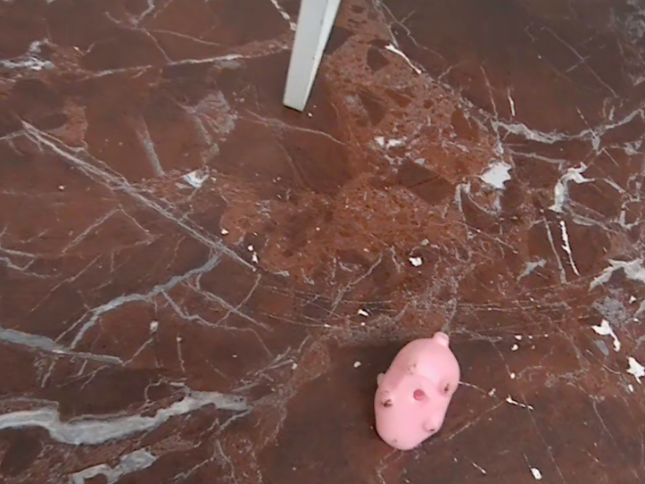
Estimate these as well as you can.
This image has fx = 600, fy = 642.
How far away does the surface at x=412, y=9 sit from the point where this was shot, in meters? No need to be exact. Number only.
0.41
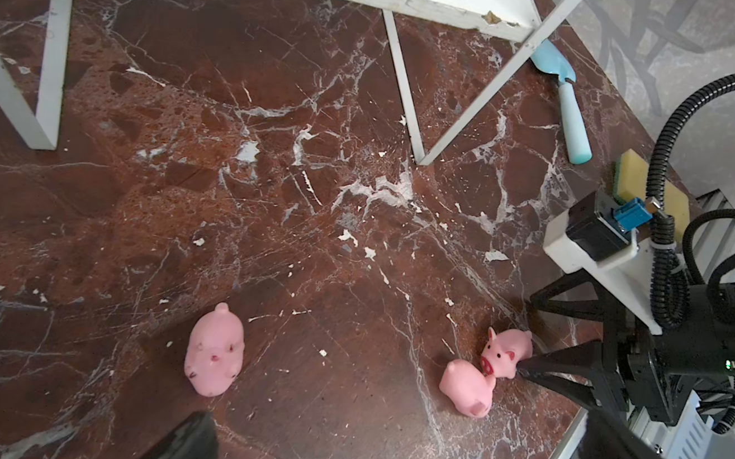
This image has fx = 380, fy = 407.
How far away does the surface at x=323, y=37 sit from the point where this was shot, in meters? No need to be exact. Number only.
0.38
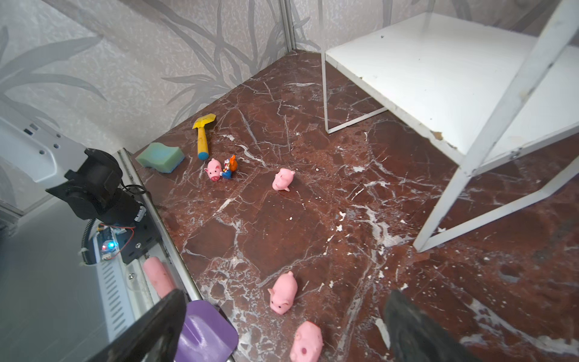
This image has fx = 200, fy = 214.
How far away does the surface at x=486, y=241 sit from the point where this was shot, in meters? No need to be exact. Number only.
0.27
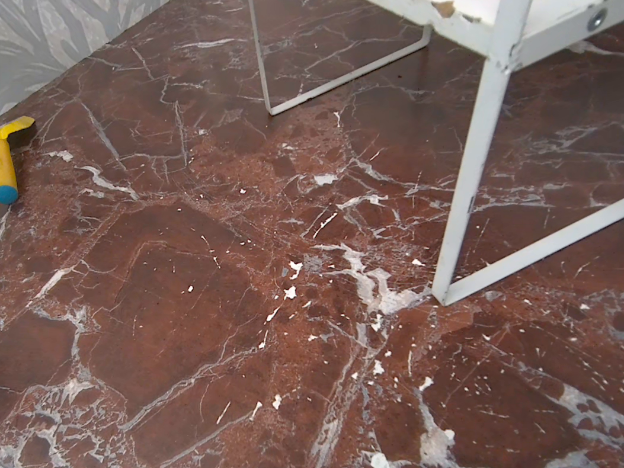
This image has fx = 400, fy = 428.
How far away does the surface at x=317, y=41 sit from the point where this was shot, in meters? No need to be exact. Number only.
0.58
